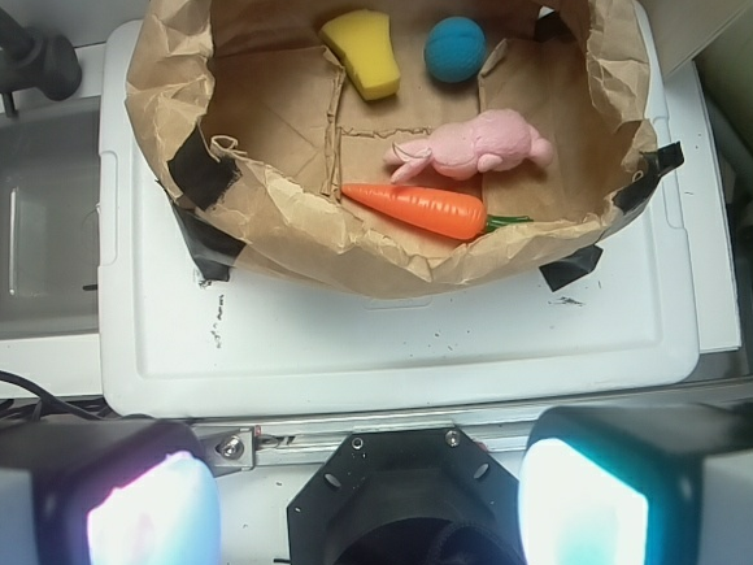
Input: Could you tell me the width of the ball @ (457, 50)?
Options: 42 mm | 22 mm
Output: 42 mm
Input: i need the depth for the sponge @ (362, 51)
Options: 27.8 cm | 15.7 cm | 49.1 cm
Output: 27.8 cm
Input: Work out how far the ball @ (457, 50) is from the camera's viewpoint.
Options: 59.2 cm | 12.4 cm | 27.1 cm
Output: 27.1 cm
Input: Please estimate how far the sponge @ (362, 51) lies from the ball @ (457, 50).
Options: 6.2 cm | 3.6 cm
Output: 6.2 cm
